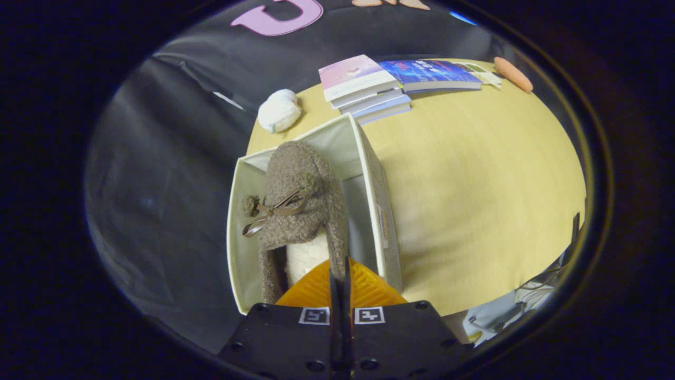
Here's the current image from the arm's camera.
The depth of point (314, 297) is 8.5 centimetres.
Point (314, 297) lies at a distance from point (362, 245) of about 19.8 centimetres.
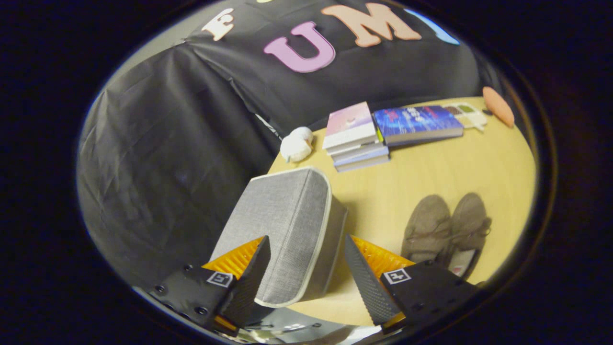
The depth of point (356, 81) is 57.2 centimetres.
Point (373, 249) lies at a distance from point (356, 81) of about 76.3 centimetres.
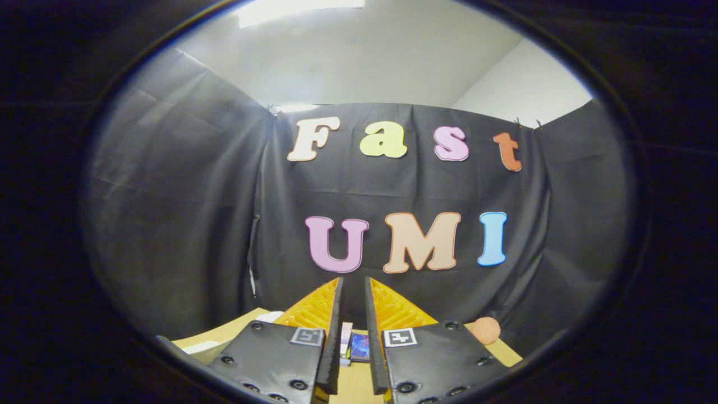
The depth of point (339, 97) is 174.9 centimetres.
Point (334, 107) lies at a distance from point (284, 228) of about 83.3 centimetres.
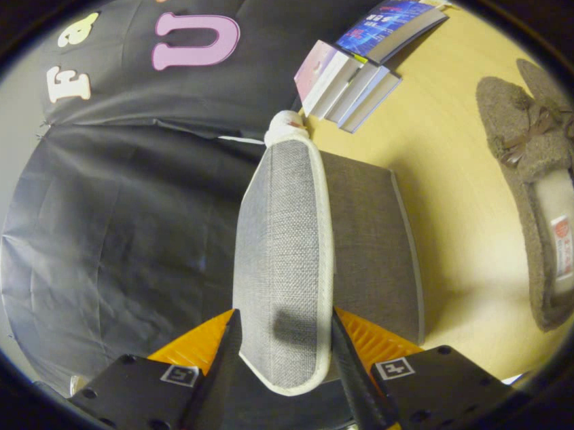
The depth of point (411, 354) is 7.0 centimetres.
Point (306, 255) lies at a distance from point (278, 305) of about 4.5 centimetres.
